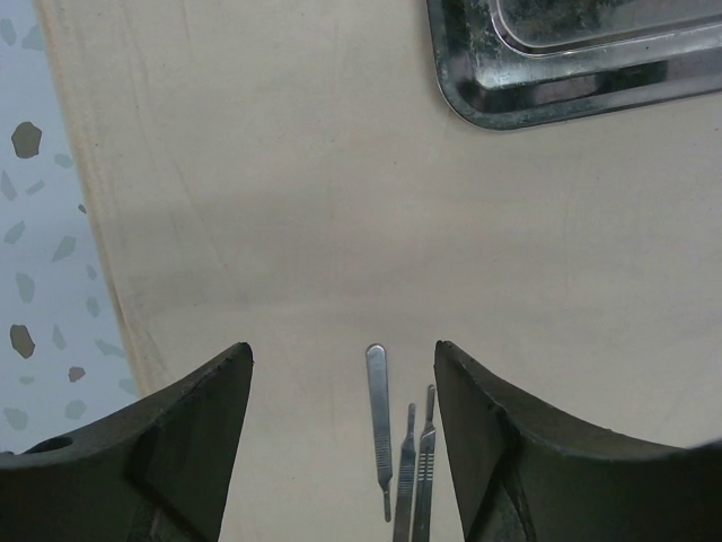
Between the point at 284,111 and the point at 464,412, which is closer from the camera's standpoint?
the point at 464,412

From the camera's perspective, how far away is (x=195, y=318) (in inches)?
9.90

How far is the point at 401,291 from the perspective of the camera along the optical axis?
0.831 ft

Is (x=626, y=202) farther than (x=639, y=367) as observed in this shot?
No

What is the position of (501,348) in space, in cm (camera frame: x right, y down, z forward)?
(8.0, 4.4, 26.5)

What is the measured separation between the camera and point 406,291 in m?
0.254

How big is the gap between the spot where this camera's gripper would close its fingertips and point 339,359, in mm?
117

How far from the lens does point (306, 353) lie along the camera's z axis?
10.22 inches

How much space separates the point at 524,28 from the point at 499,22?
0.044ft

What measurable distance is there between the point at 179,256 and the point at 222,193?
4.3 cm

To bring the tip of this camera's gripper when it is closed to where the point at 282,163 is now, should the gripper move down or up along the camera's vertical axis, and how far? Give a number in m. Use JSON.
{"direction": "up", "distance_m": 0.084}

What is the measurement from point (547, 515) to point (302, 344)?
0.206 metres

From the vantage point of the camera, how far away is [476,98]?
0.746ft

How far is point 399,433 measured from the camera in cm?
27.5

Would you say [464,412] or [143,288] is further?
[143,288]

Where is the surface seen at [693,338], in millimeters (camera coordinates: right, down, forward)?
(202, 39, 270)

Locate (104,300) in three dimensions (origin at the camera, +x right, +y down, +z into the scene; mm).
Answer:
(-149, 15, 246)

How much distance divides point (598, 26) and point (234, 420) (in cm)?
25.2

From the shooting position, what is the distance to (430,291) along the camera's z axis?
254mm

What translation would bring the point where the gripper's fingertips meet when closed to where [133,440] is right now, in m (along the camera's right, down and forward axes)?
(-0.031, 0.003, -0.076)

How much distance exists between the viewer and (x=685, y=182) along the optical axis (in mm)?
247

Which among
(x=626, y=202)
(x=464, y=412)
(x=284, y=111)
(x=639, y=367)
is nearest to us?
(x=464, y=412)

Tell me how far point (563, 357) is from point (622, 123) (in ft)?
0.452

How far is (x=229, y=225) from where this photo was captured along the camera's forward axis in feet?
0.787

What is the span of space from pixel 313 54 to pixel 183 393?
0.608 ft

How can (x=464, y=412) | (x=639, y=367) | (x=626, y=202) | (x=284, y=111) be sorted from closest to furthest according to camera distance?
(x=464, y=412) → (x=284, y=111) → (x=626, y=202) → (x=639, y=367)

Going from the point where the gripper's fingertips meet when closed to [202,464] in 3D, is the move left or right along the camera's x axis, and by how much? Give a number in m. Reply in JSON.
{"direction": "left", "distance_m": 0.030}
